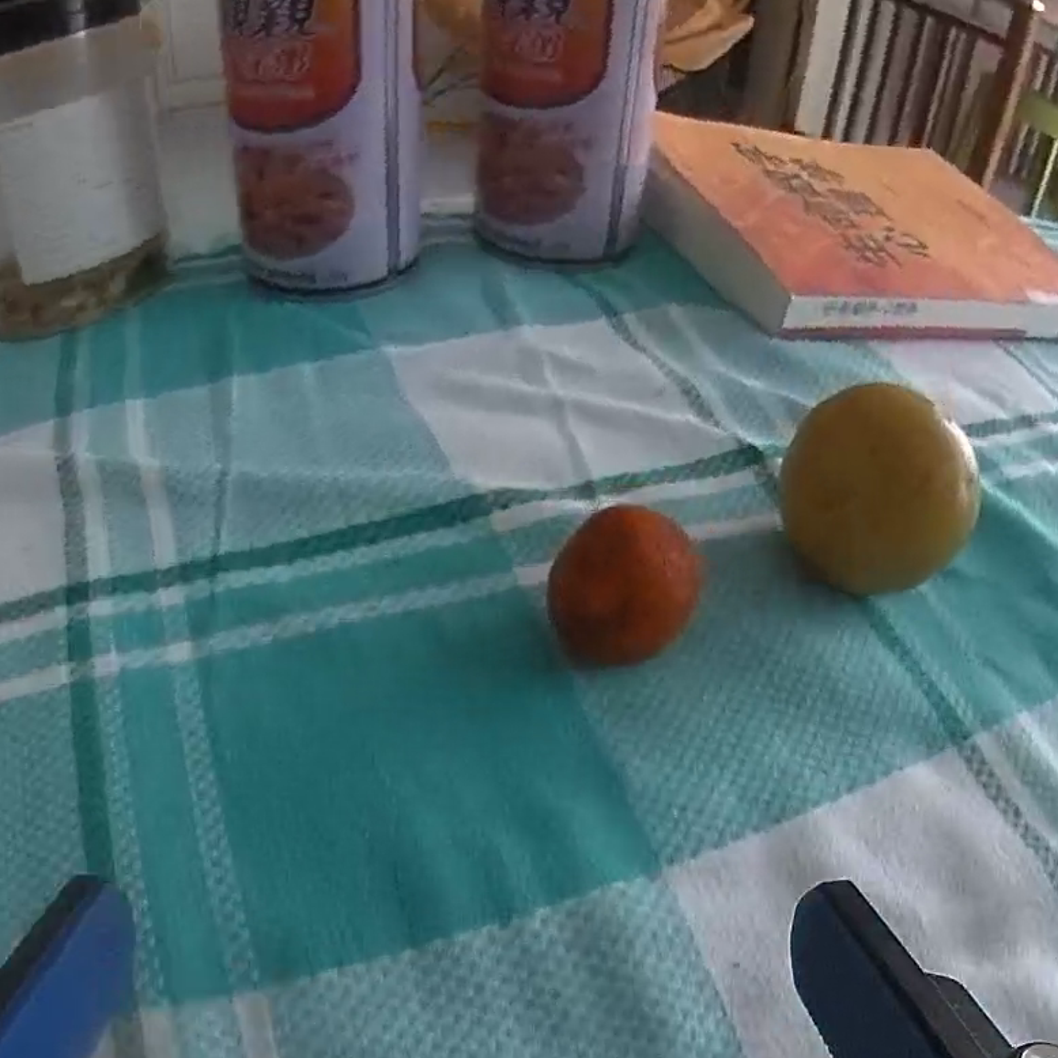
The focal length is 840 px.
Moving sideways, through which edge could the orange book leave the frame after the shorter trip: left or right?
(a) right
(b) left
a
Which side of the small round orange fruit at (x=630, y=569) is the inner side, facing the orange book, in the image, left or right?
(a) left
(b) right
b
Suppose the gripper picks items starting from the bottom of the frame and working up. Which of the orange book or the small round orange fruit at (x=630, y=569) does it pick second?
(a) the small round orange fruit
(b) the orange book
b
Suppose a depth sensor's output is colored so far things are bright and near things are dark. Which of the small round orange fruit at (x=630, y=569) or the orange book shows up brighter?
(a) the small round orange fruit
(b) the orange book
b
